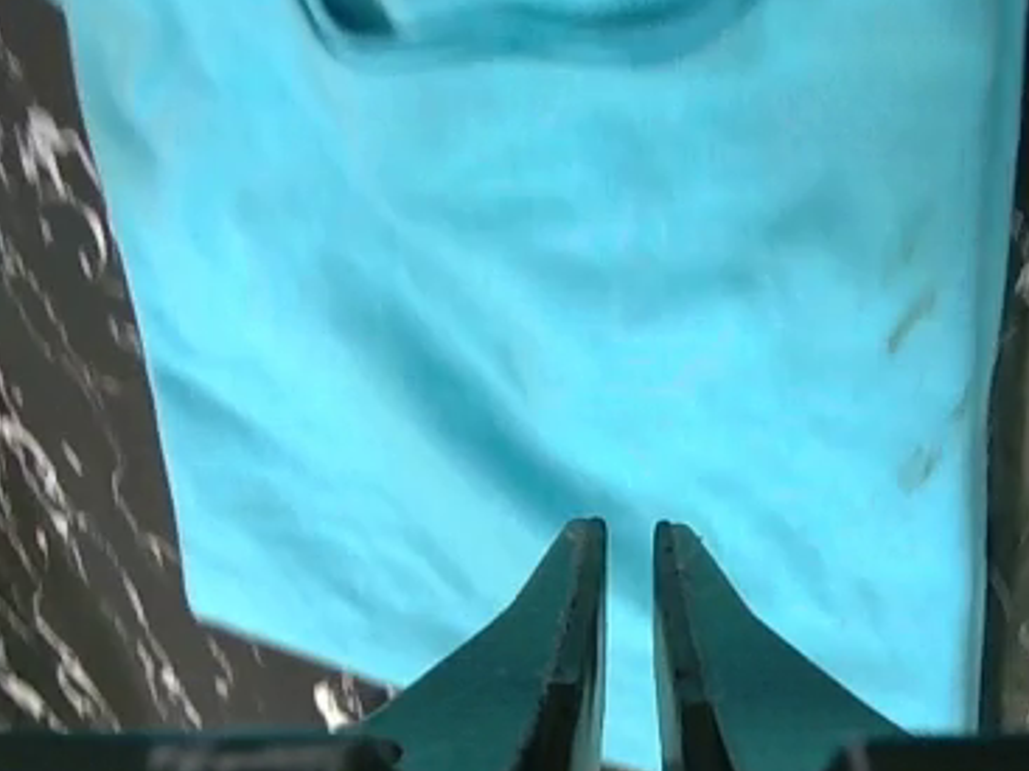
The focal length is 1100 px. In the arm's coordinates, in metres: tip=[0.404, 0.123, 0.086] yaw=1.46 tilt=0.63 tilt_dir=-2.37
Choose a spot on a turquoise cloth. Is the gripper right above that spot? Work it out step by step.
Turquoise cloth: at (550, 71)
Where the gripper would land: (802, 361)
Offset right in the image ≈ -0.043 m
Offset up in the image ≈ 0.050 m
Image right, in the arm's axes = (cos(yaw), sin(yaw)) = (cos(1.46), sin(1.46)) = (0.111, 0.994)
Image up, in the arm's axes = (-sin(yaw), cos(yaw)) = (-0.994, 0.111)
Move = offset right × image right + offset up × image up = -0.043 × (0.111, 0.994) + 0.050 × (-0.994, 0.111) = (-0.054, -0.037) m
Goal = tip + move = (0.404, 0.123) + (-0.054, -0.037) = (0.350, 0.086) m
Distance to move = √((-0.054)² + (-0.037)²) = 0.065 m
Lined up (within 0.02 m)? 0.065 ≥ 0.02, so no
